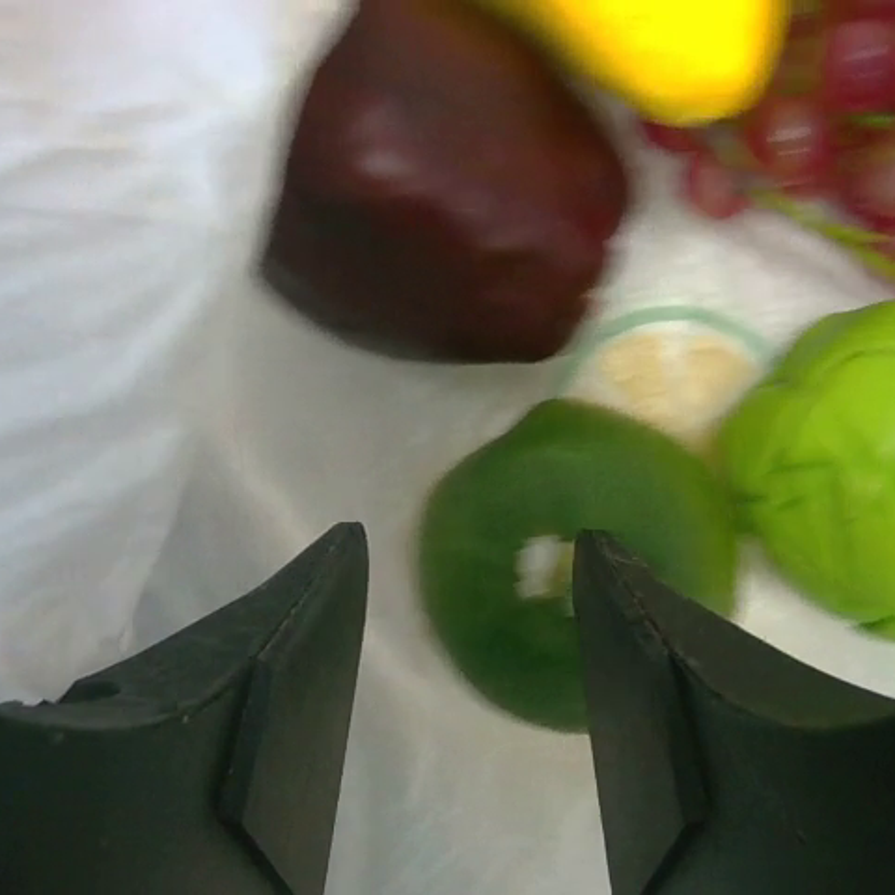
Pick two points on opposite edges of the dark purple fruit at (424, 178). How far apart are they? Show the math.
True span ~ 6.4 cm
Endpoints: (295, 129), (608, 248)
Span in pixels = sqrt((608 - 295)**2 + (248 - 129)**2) = 335 px
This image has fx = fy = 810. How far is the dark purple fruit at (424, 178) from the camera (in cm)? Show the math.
Distance = focal length * true span / span in pixels = 810 * 6.4 / 335 = 15.5 cm
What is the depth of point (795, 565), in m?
0.18
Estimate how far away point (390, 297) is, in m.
0.16
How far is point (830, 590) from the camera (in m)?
0.17
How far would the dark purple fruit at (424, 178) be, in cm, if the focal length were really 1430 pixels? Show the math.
Distance = focal length * true span / span in pixels = 1430 * 6.4 / 335 = 27.3 cm
